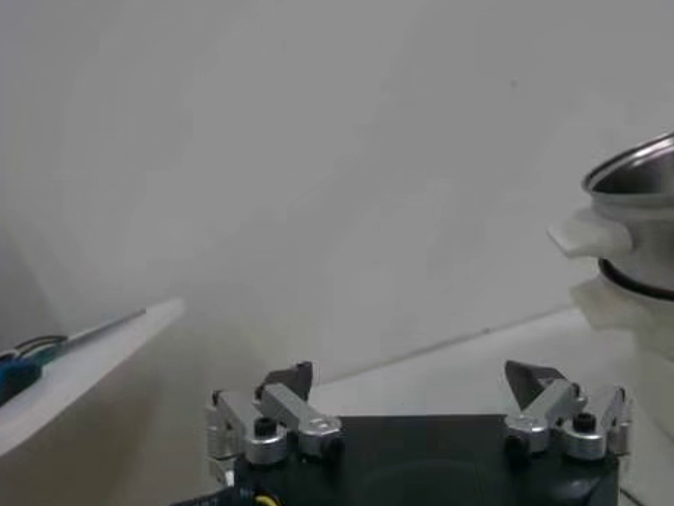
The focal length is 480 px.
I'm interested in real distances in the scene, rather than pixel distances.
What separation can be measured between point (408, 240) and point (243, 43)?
344 millimetres

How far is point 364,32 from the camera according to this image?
2.056 feet

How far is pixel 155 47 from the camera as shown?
0.667 m

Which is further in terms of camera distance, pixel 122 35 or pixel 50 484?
pixel 50 484

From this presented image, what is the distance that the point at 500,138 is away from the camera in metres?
0.630

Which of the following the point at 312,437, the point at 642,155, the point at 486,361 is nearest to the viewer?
the point at 312,437

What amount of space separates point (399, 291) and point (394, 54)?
324 millimetres

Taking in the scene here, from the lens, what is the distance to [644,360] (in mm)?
359

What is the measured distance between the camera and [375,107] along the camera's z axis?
645mm

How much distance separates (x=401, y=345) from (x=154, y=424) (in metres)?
0.418

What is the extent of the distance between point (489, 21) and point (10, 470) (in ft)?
3.329

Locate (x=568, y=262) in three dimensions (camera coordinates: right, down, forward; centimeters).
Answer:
(32.8, 1.3, 65.2)

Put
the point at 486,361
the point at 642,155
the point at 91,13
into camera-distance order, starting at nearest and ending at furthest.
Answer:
the point at 642,155 → the point at 486,361 → the point at 91,13

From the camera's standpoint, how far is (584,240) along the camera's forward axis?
1.076ft

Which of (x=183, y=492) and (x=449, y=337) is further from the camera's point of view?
(x=183, y=492)

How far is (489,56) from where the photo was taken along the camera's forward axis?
611 millimetres

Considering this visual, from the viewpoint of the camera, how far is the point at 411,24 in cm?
61.7

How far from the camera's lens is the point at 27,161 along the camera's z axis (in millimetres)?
726

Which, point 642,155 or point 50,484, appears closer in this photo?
point 642,155

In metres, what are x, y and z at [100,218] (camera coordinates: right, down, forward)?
(-0.341, -0.050, 0.730)

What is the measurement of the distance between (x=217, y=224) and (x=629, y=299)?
1.784 feet

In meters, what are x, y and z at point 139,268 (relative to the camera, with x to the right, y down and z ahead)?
(-0.289, 0.023, 0.738)

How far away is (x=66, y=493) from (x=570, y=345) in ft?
2.754
